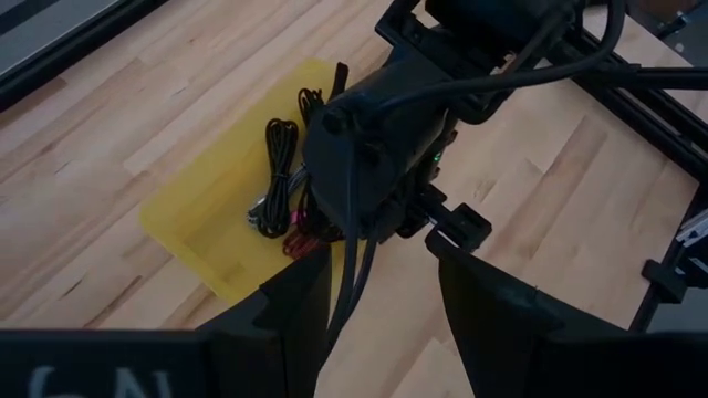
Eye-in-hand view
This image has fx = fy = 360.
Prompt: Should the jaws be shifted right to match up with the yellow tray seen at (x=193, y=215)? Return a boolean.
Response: False

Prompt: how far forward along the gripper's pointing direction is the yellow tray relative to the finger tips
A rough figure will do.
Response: About 27 cm

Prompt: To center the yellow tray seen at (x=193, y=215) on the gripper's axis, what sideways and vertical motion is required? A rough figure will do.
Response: Left: 19 cm, then down: 9 cm

